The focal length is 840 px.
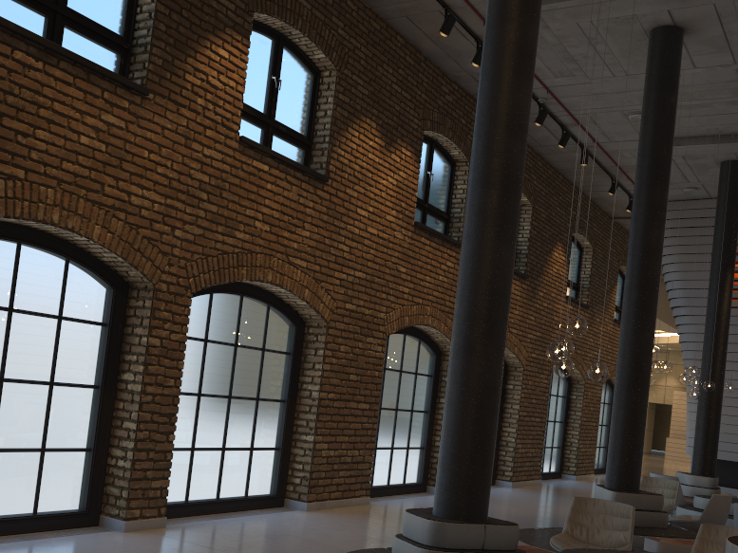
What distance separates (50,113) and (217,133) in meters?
1.97

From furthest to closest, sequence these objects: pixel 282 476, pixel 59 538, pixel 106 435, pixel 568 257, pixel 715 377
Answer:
pixel 568 257
pixel 715 377
pixel 282 476
pixel 106 435
pixel 59 538

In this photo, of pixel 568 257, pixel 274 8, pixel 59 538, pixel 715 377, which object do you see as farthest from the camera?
pixel 568 257

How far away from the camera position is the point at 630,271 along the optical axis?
966 centimetres

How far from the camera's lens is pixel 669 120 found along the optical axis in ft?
32.1

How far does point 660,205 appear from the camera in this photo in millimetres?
9664

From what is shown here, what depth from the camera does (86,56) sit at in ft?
23.6

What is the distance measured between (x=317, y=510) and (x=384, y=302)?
287 cm

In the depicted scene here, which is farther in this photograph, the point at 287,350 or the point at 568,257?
the point at 568,257

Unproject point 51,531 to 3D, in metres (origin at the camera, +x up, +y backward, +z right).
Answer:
(-2.18, -6.90, -2.71)

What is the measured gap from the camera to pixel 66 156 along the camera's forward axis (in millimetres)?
6654

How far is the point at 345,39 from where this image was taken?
33.2ft

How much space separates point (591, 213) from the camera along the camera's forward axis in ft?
61.1

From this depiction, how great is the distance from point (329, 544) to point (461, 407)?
2873 mm

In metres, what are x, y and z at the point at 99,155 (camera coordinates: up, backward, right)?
(1.00, -6.94, -2.23)

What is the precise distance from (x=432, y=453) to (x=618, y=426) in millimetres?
4226

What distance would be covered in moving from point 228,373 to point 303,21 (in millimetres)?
3914

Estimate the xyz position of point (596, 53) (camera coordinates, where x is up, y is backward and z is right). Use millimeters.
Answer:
(2770, -10869, 2840)

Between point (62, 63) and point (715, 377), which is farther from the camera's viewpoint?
point (715, 377)

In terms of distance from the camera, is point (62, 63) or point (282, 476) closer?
point (62, 63)

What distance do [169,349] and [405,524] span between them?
10.2 ft

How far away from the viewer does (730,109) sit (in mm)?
12636

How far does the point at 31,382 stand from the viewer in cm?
679
